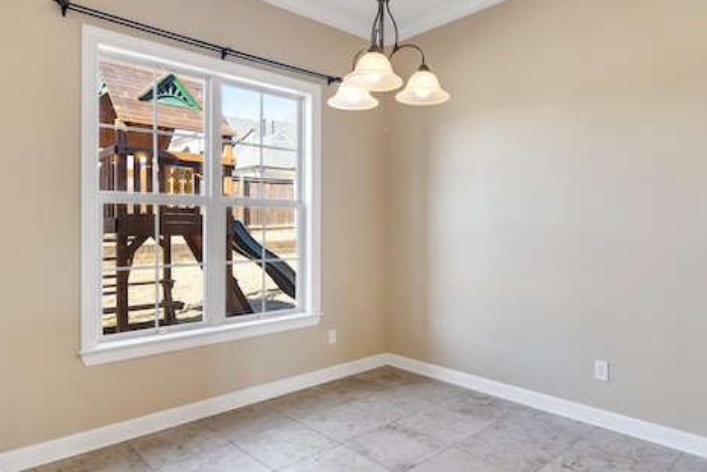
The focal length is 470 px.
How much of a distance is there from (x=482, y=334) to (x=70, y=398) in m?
2.74

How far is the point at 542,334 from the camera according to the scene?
327cm

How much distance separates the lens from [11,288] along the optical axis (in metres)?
2.42

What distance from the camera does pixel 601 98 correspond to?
117 inches

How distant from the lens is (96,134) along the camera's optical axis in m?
2.67

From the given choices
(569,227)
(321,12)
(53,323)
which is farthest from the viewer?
(321,12)

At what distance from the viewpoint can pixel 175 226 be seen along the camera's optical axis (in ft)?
10.2

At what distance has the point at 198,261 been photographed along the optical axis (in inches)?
126

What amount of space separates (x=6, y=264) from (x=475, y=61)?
10.9 feet

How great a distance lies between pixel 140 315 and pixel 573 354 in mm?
2793

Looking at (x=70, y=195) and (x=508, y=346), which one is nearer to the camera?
(x=70, y=195)

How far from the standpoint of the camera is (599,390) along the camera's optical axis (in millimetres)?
3007

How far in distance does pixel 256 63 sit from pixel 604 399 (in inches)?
126

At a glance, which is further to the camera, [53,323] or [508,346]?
[508,346]

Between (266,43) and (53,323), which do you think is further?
(266,43)

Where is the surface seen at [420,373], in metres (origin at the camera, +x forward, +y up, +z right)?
(4.06, -1.17, 0.57)

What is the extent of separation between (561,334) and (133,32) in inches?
130

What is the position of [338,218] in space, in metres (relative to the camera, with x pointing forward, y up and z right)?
(3.93, 0.15, -0.13)

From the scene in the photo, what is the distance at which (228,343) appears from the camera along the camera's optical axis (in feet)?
10.7

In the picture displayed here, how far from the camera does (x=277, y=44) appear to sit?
3.50 metres

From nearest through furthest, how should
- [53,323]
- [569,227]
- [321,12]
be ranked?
[53,323], [569,227], [321,12]

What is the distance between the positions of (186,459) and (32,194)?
1.63m

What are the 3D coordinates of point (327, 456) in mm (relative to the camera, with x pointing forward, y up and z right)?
(2622, -1208, -143)
